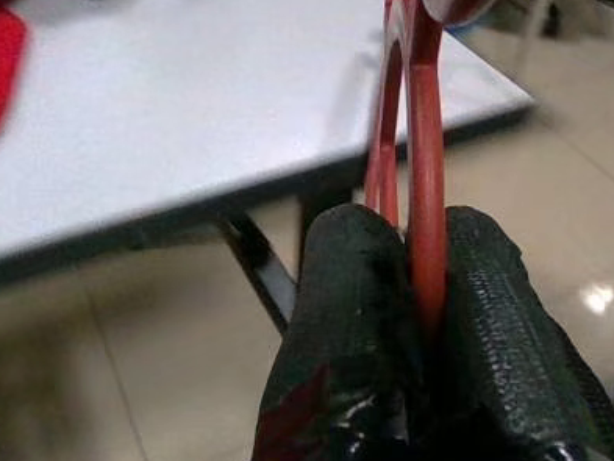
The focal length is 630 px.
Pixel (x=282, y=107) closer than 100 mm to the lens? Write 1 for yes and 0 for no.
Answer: 0
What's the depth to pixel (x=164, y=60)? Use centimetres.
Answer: 28.3 cm
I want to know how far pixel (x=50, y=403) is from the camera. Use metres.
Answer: 0.956 m
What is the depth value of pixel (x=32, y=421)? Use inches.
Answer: 37.0 in
